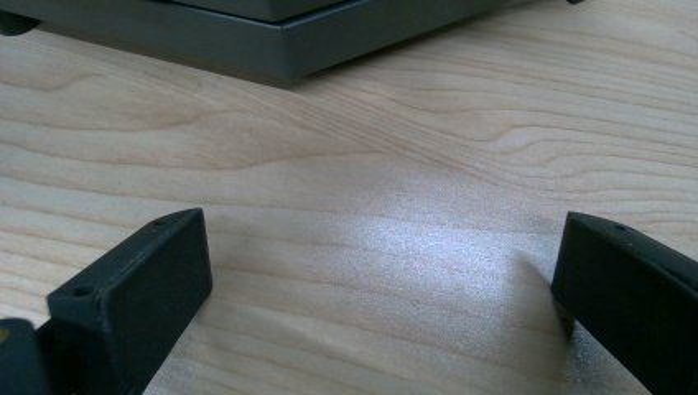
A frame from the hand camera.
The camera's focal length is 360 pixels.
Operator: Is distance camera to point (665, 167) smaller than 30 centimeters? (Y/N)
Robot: Y
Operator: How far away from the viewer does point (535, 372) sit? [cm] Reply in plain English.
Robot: From the viewpoint of this photo, point (535, 372) is 11.3 centimeters away.
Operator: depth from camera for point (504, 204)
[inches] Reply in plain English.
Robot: Along the camera's viewing axis, point (504, 204) is 5.5 inches out.
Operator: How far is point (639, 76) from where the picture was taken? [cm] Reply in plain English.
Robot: Looking through the camera, point (639, 76) is about 17.7 centimeters away.
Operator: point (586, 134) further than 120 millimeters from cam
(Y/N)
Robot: Y
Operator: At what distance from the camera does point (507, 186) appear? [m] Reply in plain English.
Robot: Along the camera's viewing axis, point (507, 186) is 0.145 meters out.
